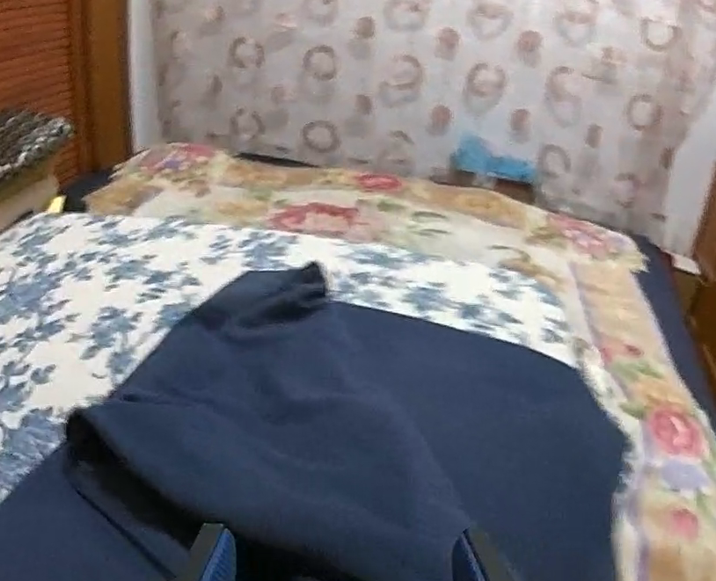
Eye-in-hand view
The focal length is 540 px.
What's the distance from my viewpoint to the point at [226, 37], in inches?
81.3 inches
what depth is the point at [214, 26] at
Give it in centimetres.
205.3 centimetres
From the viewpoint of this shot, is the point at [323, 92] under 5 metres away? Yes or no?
yes
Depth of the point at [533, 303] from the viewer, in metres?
0.392 metres
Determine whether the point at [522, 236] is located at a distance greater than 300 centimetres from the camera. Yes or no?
no
